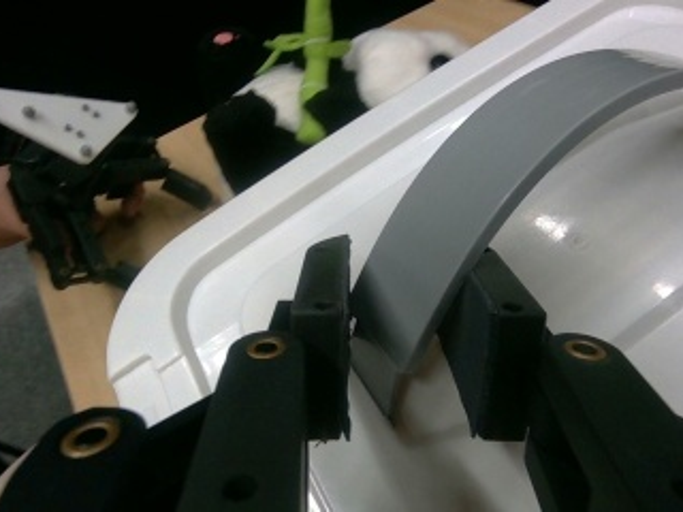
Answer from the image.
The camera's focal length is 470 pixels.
Estimate how far from the lens point (453, 340) is. Give it in inches.
Answer: Approximately 3.5 in
Estimate how far from the lens the grey handle at pixel (498, 182) is. Give it in inches.
Answer: Approximately 3.2 in
Estimate how far from the lens point (383, 291) is. Give it in inches.
Answer: Approximately 3.8 in
Estimate how far from the lens point (54, 139) is. Give it in inches.
Answer: Approximately 11.1 in
Estimate how far from the lens point (425, 54) is. Give it in inches.
Answer: Approximately 12.4 in
Estimate how far from the lens point (615, 374) is. Give it in inches.
Answer: Approximately 2.5 in
what depth is point (86, 240) at
Give it in inches.
Answer: Approximately 12.4 in
Find the distance between the grey handle at pixel (498, 182) and point (383, 291). Give it in inches.
Answer: Approximately 1.2 in
